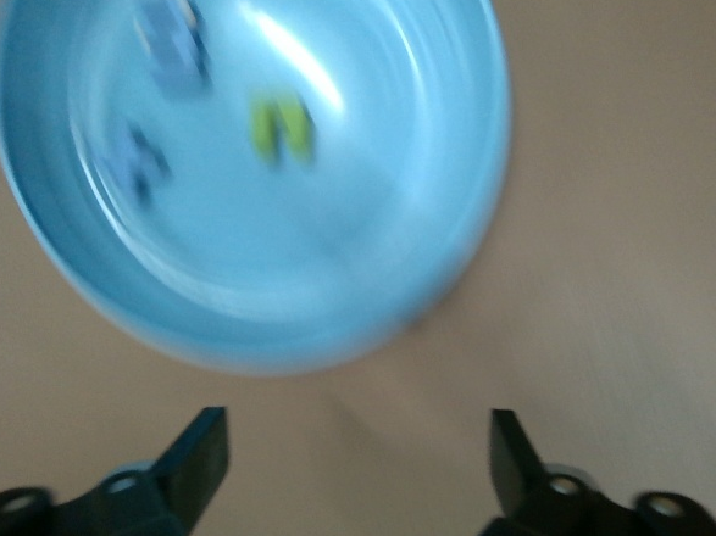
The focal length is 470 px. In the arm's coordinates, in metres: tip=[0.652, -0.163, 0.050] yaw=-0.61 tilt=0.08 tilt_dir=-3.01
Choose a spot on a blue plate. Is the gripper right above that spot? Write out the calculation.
Blue plate: pixel (250, 261)
Where the gripper would land: (373, 377)
Error right in the picture ≈ -0.052 m
Error up in the picture ≈ 0.055 m
Picture right, in the arm's axes = (cos(yaw), sin(yaw)) = (cos(-0.61), sin(-0.61)) = (0.820, -0.573)
Picture up, in the arm's axes = (-sin(yaw), cos(yaw)) = (0.573, 0.820)
Move = error right × picture right + error up × picture up = -0.052 × (0.820, -0.573) + 0.055 × (0.573, 0.820) = (-0.011, 0.075) m
New position = tip + move = (0.652, -0.163) + (-0.011, 0.075) = (0.641, -0.088) m
Distance to move = √((-0.011)² + 0.075²) = 0.076 m
Lined up (within 0.02 m)? 0.076 ≥ 0.02, so no
